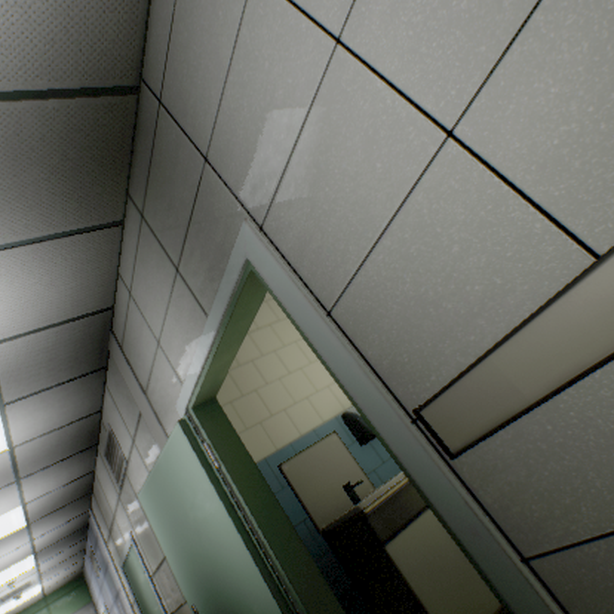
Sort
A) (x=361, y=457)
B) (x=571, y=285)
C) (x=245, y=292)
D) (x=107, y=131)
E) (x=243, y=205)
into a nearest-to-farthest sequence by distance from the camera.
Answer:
(x=571, y=285), (x=243, y=205), (x=245, y=292), (x=107, y=131), (x=361, y=457)

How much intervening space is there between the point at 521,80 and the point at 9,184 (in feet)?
8.09

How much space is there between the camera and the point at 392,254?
61.6 inches

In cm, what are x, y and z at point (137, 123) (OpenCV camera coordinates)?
(-100, -107, 262)

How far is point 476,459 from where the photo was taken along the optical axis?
62.1 inches

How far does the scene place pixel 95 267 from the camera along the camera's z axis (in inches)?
132

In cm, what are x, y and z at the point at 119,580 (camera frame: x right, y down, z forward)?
(-311, 448, 770)

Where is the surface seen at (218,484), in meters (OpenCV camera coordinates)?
(-0.59, 1.14, 3.08)

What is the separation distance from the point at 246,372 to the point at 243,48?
2736 millimetres

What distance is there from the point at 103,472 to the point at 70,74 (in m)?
5.71

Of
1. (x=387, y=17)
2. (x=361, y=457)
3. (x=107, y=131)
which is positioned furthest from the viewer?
(x=361, y=457)

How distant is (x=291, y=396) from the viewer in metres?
4.04

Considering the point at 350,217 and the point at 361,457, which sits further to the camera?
the point at 361,457

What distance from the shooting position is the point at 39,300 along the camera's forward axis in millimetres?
3242

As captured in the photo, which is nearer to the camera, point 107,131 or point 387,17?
point 387,17

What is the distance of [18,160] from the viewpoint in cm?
232

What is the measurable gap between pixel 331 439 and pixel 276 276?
2.28m

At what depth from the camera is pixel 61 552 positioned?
30.6ft

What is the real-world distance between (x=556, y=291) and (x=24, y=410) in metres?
4.60

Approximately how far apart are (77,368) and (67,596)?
36.7ft

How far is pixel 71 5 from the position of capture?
1919 millimetres

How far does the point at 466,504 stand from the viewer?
1625 millimetres

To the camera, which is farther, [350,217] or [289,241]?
[289,241]
